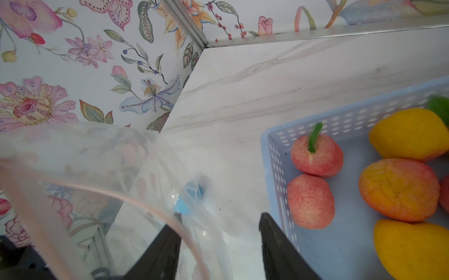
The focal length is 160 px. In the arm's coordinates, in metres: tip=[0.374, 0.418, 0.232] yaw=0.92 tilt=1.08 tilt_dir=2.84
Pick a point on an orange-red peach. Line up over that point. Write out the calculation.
Orange-red peach: pixel (309, 194)
Going straight down, the gripper lands at: (290, 227)
Error right in the image ~ 0.041 m
Error up in the image ~ 0.034 m
Image right, in the arm's axes = (cos(yaw), sin(yaw)) = (cos(0.92), sin(0.92)) = (0.606, 0.796)
Image up, in the arm's axes = (-sin(yaw), cos(yaw)) = (-0.796, 0.606)
Move = error right * image right + error up * image up = 0.041 * (0.606, 0.796) + 0.034 * (-0.796, 0.606) = (-0.002, 0.053) m
Goal = tip + move = (0.374, 0.418) + (-0.002, 0.053) = (0.372, 0.471) m
Length of the move = sqrt((-0.002)**2 + 0.053**2) = 0.053 m
Lined up to begin with (within 0.02 m)? 0.053 >= 0.02, so no
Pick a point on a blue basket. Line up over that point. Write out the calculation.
Blue basket: pixel (337, 250)
Going straight down, the gripper lands at: (290, 227)
Error right in the image ~ 0.054 m
Error up in the image ~ -0.025 m
Image right, in the arm's axes = (cos(yaw), sin(yaw)) = (cos(0.92), sin(0.92)) = (0.606, 0.796)
Image up, in the arm's axes = (-sin(yaw), cos(yaw)) = (-0.796, 0.606)
Move = error right * image right + error up * image up = 0.054 * (0.606, 0.796) + (-0.025) * (-0.796, 0.606) = (0.053, 0.028) m
Goal = tip + move = (0.374, 0.418) + (0.053, 0.028) = (0.427, 0.446) m
Length of the move = sqrt(0.053**2 + 0.028**2) = 0.060 m
Lined up to begin with (within 0.02 m)? 0.060 >= 0.02, so no
